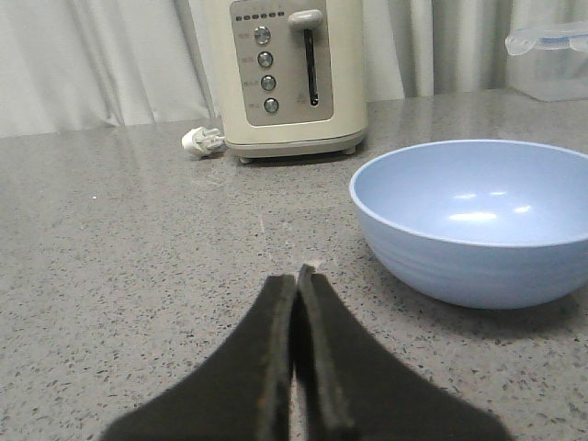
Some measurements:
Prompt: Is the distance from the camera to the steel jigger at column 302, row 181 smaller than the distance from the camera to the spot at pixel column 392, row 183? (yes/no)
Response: Not in frame.

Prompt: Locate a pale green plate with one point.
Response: No pale green plate in this image.

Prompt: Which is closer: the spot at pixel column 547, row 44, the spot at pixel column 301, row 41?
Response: spot at pixel column 301, row 41

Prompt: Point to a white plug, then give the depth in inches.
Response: column 203, row 140, 19.4 in

